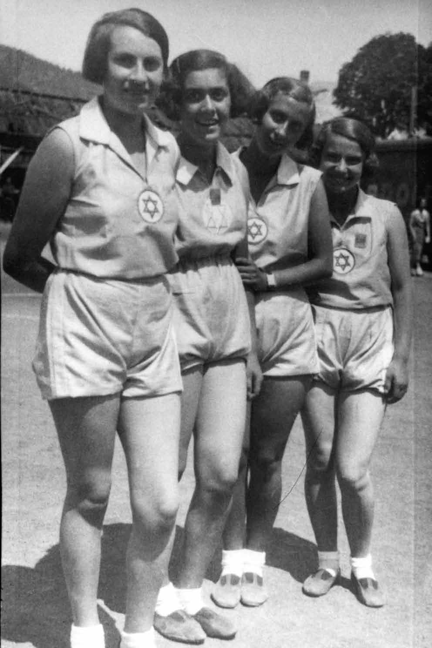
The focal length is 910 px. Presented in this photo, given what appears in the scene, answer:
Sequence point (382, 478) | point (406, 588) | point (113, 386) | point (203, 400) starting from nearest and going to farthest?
point (113, 386), point (203, 400), point (406, 588), point (382, 478)

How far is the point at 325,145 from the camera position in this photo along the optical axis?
11.8ft

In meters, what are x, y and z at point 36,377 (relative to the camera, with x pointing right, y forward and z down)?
(-0.53, 2.67, 0.16)

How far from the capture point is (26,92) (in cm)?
388

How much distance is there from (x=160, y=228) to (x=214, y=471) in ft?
3.00

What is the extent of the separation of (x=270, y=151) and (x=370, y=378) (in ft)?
3.19

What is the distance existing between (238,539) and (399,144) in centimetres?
1231

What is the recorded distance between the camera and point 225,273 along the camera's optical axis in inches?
123

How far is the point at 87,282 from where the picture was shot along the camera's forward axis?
104 inches

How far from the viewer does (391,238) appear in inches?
144

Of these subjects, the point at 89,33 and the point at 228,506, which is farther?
the point at 228,506

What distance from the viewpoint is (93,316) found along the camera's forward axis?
8.68 feet

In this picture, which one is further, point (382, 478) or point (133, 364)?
point (382, 478)

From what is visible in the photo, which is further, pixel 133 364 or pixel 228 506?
pixel 228 506

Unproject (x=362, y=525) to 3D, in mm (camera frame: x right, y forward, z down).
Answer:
(594, 3688, 819)

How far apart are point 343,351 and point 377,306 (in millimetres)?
241

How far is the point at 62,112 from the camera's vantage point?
5438 mm

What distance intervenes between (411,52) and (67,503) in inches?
84.2

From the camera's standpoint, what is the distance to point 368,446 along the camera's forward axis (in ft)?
11.8

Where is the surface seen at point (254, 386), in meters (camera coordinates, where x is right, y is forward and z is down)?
(0.14, 3.37, 0.23)

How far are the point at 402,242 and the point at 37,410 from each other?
11.7 feet

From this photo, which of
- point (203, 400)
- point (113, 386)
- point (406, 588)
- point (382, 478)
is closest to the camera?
point (113, 386)

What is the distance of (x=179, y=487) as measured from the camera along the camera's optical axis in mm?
4898
